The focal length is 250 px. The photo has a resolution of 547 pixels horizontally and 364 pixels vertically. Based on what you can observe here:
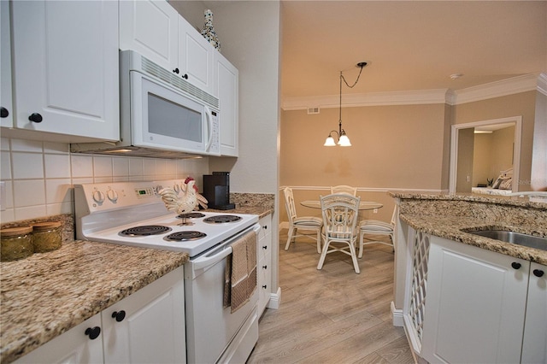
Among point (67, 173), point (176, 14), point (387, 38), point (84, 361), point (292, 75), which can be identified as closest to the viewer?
point (84, 361)

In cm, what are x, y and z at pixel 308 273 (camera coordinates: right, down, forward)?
(42, 108, 295)

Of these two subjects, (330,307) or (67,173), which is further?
(330,307)

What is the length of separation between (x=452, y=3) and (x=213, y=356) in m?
3.17

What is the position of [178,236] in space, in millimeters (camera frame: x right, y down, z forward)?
(-447, 254, 1179)

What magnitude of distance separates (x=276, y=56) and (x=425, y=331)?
2.25 m

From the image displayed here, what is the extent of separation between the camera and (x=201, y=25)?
2254 mm

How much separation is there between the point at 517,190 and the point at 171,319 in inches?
191

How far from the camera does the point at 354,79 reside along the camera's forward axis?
13.0 ft

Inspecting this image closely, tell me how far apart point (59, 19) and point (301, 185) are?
447 centimetres

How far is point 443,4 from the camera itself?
2.20m

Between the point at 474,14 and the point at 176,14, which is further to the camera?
the point at 474,14

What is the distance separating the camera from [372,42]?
111 inches

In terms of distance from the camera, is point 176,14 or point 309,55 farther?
point 309,55

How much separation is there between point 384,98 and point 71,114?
15.5 ft

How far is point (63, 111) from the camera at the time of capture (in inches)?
35.5

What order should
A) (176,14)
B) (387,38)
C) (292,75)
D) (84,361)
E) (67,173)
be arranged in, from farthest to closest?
(292,75), (387,38), (176,14), (67,173), (84,361)

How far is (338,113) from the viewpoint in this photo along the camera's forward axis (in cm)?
483

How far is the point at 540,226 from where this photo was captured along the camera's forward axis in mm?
1461

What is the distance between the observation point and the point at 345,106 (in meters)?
4.77

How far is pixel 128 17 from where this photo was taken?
1.15 meters

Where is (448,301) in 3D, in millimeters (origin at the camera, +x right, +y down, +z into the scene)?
(937, 639, 1348)

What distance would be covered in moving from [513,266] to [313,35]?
8.51ft
